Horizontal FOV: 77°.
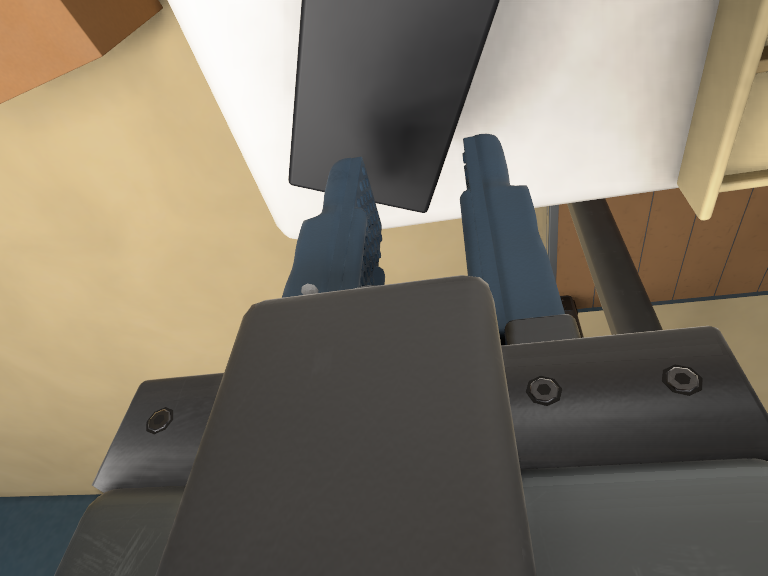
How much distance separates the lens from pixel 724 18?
17.3cm

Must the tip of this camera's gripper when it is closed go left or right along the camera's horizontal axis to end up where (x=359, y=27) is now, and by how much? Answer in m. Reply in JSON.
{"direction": "left", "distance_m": 0.019}

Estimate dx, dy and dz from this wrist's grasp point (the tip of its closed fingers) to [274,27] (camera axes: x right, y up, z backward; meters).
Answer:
(-0.056, 0.072, -0.039)

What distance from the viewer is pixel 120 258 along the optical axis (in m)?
1.372

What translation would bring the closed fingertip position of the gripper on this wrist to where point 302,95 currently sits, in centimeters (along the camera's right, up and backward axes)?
(-3.8, 2.9, -0.2)

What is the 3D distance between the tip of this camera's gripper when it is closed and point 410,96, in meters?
0.028

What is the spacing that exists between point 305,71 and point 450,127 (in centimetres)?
5.0

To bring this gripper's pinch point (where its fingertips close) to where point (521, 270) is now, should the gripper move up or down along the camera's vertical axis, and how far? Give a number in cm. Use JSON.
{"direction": "down", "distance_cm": 3.0}

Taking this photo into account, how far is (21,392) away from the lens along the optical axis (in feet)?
6.460

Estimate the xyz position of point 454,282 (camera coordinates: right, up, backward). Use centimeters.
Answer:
(0.8, 0.1, -5.5)

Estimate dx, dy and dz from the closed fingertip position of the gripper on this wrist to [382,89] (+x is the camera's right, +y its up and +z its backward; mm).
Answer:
(-12, 30, 2)

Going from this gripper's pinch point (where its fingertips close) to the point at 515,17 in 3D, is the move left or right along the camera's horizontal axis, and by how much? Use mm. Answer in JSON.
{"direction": "right", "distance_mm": 39}

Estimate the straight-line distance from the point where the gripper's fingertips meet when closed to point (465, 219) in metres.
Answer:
0.043

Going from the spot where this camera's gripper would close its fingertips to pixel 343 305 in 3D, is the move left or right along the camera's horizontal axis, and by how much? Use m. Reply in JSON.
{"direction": "left", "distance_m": 0.016}

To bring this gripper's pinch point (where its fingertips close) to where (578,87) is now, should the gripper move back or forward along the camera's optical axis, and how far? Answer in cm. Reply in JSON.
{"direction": "forward", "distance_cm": 4.8}

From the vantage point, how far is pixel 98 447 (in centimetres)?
230.5

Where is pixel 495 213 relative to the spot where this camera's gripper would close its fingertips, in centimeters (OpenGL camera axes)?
(1.5, -1.6, 4.3)

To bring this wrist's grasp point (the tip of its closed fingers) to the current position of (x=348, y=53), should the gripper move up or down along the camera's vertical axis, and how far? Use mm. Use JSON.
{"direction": "up", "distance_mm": 38}

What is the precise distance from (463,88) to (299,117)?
0.180 feet

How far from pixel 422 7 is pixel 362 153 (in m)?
0.050
